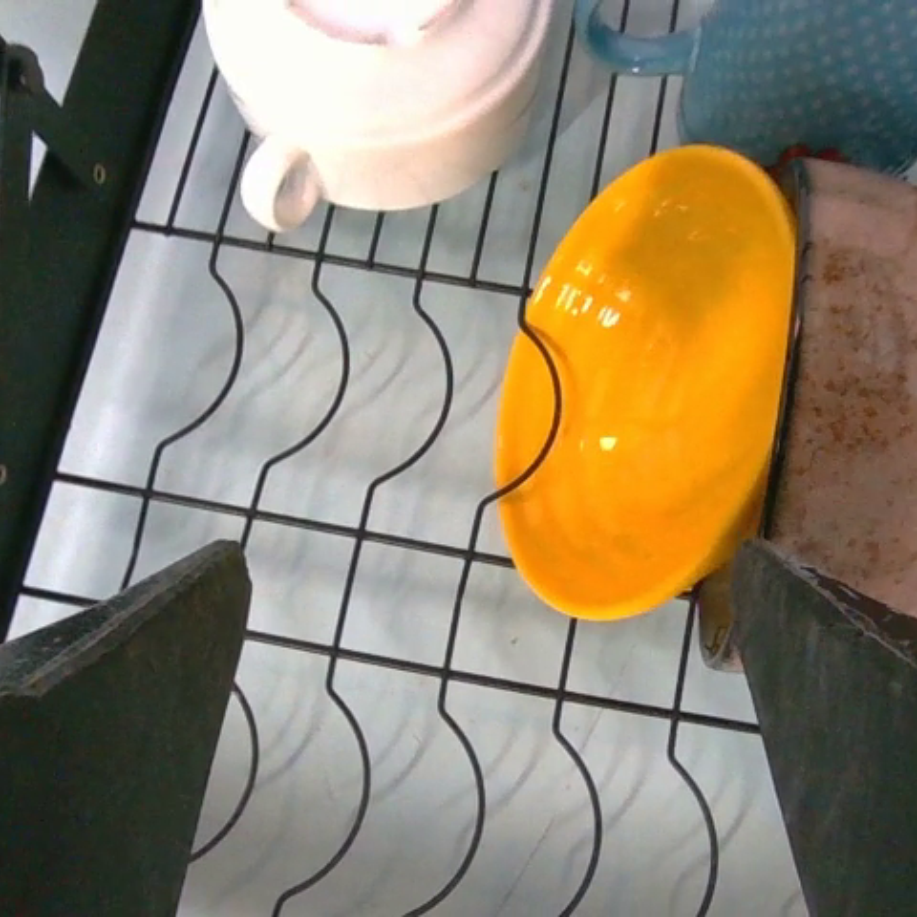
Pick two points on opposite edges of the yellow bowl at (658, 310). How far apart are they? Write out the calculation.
Actual span: about 12.0 cm
Edge pixels: (610, 618), (675, 150)
Span in pixels = sqrt((675 - 610)^2 + (618 - 150)^2) = 472 px
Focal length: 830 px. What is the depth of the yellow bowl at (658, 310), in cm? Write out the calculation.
Distance = focal length * actual span / span in pixels = 830 * 12.0 / 472 = 21.1 cm
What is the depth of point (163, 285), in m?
0.276
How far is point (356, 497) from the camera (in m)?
0.263
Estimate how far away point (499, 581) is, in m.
0.257
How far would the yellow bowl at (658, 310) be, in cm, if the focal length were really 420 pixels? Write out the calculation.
Distance = focal length * actual span / span in pixels = 420 * 12.0 / 472 = 10.7 cm
